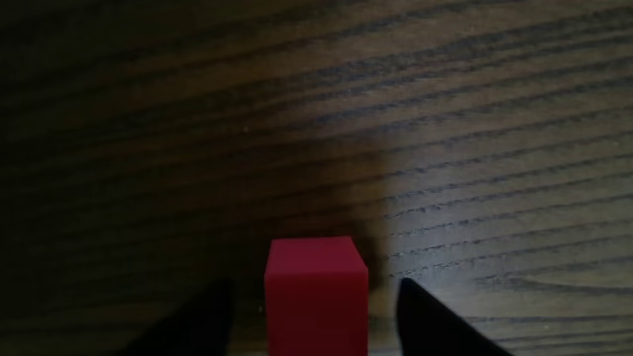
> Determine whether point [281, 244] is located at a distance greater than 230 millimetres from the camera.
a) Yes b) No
b
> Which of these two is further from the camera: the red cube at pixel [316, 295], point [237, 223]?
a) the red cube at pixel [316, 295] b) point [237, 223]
b
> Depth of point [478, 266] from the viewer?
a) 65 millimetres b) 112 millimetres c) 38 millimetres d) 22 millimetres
b
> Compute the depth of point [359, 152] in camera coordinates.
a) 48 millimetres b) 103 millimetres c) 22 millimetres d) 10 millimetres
b
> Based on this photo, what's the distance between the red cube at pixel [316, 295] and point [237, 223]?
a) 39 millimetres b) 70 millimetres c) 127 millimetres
a
